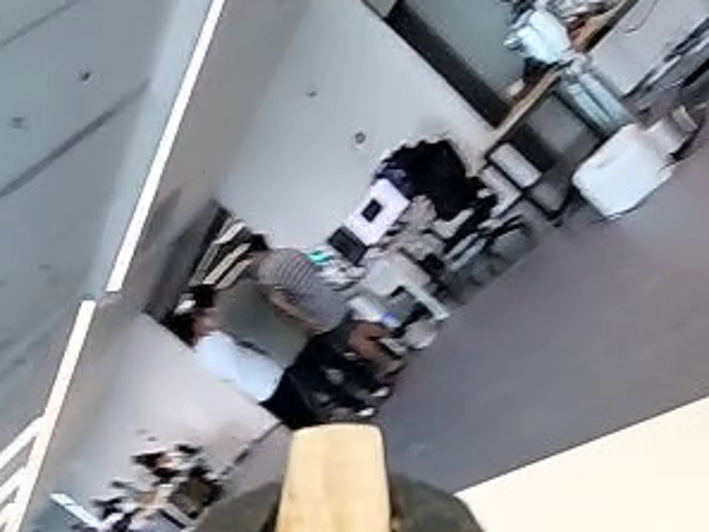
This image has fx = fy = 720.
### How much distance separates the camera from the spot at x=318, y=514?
Roughly 7.9 centimeters from the viewpoint.

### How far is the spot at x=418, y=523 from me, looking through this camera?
7.5 centimeters from the camera.

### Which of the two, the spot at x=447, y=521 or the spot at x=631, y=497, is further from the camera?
The spot at x=631, y=497 is further.

